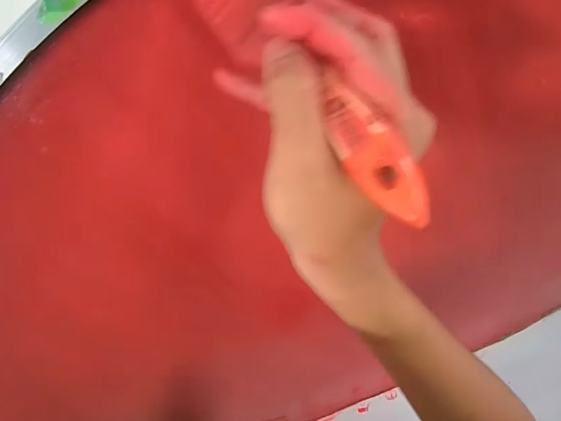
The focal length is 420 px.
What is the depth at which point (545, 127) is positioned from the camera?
1.024 ft

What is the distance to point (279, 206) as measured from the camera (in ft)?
0.595

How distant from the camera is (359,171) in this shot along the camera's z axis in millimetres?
166

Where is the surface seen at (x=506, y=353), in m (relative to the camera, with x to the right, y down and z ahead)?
(0.398, 0.253, 0.641)

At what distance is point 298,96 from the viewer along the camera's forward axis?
0.165 m

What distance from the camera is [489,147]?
315 mm

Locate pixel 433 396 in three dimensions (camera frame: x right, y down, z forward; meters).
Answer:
(0.090, 0.113, 0.226)

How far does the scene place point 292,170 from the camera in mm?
173

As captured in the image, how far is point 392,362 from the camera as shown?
8.93 inches

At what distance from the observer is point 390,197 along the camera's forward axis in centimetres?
16.1

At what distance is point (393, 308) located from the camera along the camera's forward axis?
0.208m
